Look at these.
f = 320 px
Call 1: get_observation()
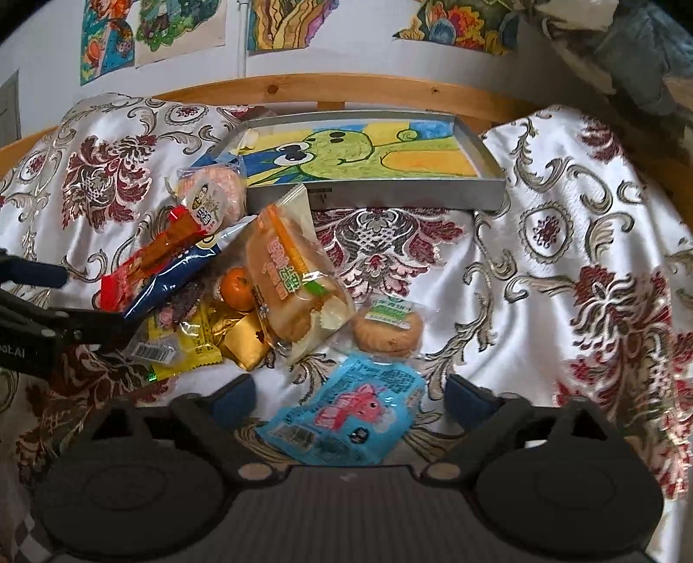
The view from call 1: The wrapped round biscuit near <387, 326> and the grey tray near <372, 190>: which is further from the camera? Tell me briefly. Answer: It would be the grey tray.
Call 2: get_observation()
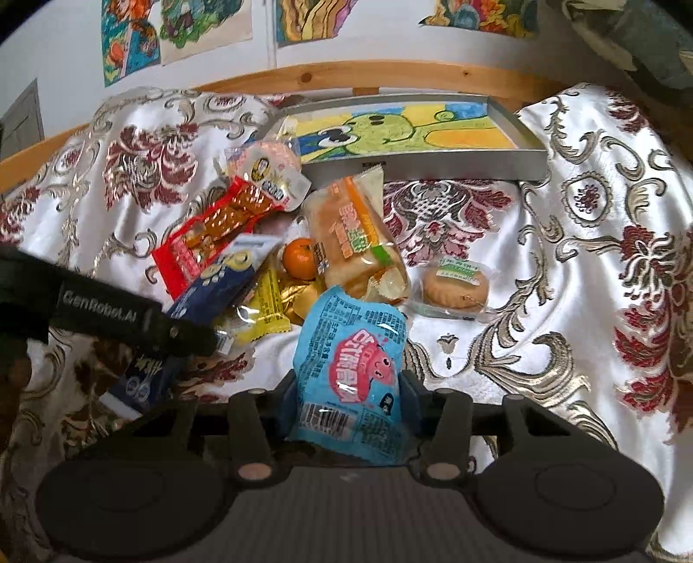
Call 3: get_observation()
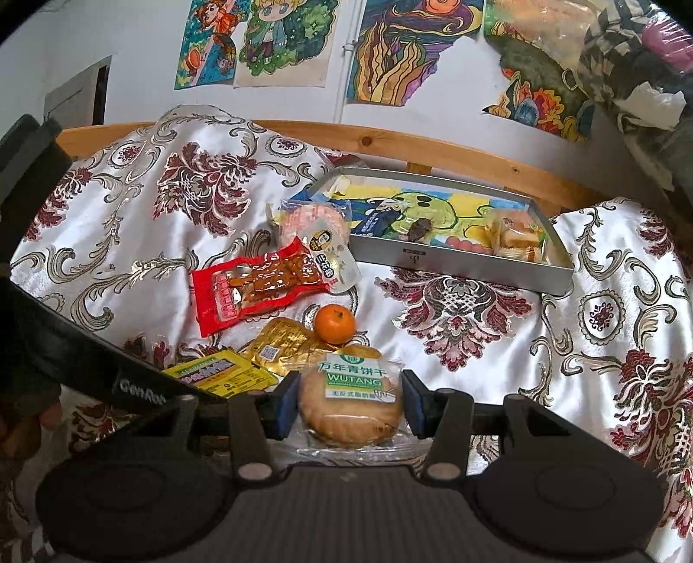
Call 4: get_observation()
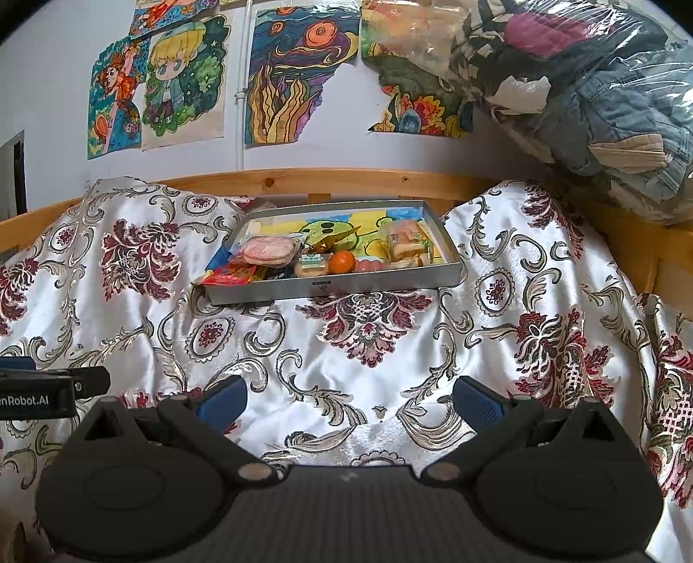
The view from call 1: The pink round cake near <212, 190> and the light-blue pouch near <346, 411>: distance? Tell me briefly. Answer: About 21.8 centimetres, straight-line.
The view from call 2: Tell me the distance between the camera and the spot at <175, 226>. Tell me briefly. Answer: I'd estimate 30.4 centimetres.
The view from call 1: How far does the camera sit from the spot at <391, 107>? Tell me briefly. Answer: About 47.2 centimetres.
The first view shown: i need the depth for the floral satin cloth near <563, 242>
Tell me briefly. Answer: 24.4 centimetres or so.
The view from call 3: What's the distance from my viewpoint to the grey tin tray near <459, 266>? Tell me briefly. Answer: Close to 32.5 centimetres.
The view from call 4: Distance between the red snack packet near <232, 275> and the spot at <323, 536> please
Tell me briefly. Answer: I'd say 42.4 centimetres.
